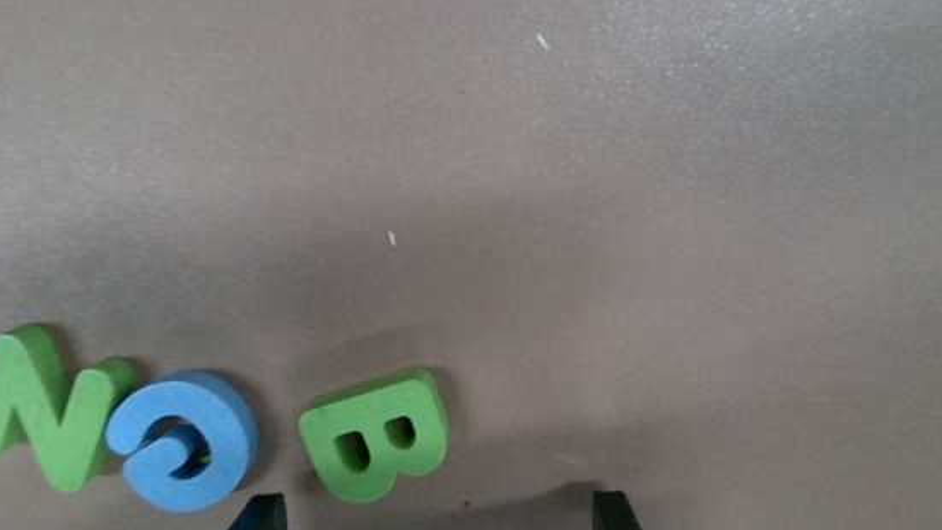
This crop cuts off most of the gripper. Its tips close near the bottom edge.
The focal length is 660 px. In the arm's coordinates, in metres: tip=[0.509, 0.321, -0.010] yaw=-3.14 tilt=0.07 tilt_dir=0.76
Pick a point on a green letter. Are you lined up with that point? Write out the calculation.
Green letter: pixel (28, 399)
Going straight down, the gripper lands at: (439, 515)
Error right in the image ≈ -0.090 m
Error up in the image ≈ 0.035 m
Image right, in the arm's axes = (cos(yaw), sin(yaw)) = (cos(-3.14), sin(-3.14)) = (-1.000, -0.002)
Image up, in the arm's axes = (-sin(yaw), cos(yaw)) = (0.002, -1.000)
Move = error right × image right + error up × image up = -0.090 × (-1.000, -0.002) + 0.035 × (0.002, -1.000) = (0.090, -0.035) m
New position = tip + move = (0.509, 0.321) + (0.090, -0.035) = (0.599, 0.286) m
Distance to move = √(0.090² + (-0.035)²) = 0.097 m
Lined up (within 0.02 m)? 0.097 ≥ 0.02, so no
